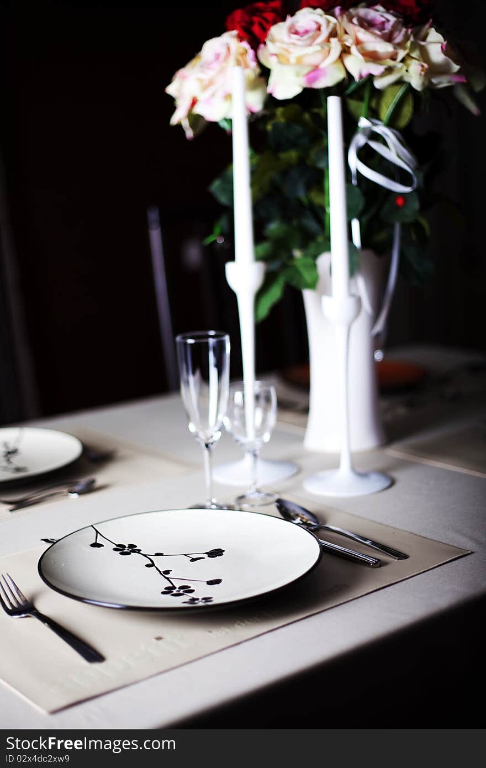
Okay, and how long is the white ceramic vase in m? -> About 0.26 m
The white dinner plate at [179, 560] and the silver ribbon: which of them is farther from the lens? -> The silver ribbon
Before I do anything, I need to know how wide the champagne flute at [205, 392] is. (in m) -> About 0.05 m
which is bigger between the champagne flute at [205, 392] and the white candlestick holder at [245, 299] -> The white candlestick holder
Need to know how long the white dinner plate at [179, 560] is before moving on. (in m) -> About 0.27 m
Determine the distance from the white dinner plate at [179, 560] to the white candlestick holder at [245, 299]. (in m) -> About 0.42 m
